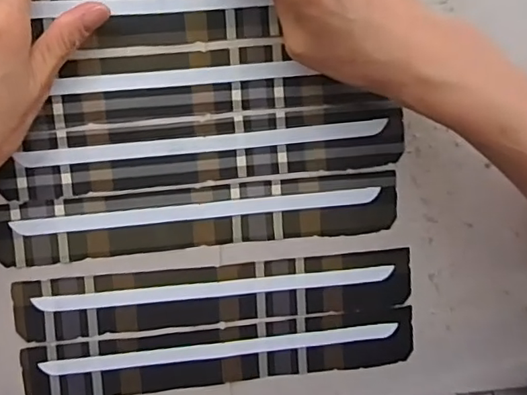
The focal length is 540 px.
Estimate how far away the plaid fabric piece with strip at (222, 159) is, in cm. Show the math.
Edges: (0, 180), (402, 134)
True size ≈ 26.0 cm
Size in the image = √((402 - 0)² + (180 - 134)²) = 405 px
Distance from the camera = focal length · true size / size in the image = 540 · 26.0 / 405 = 34.7 cm
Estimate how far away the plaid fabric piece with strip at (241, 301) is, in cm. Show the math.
Edges: (14, 313), (409, 278)
True size ≈ 26.0 cm
Size in the image = √((409 - 14)² + (313 - 278)²) = 397 px
Distance from the camera = focal length · true size / size in the image = 540 · 26.0 / 397 = 35.4 cm
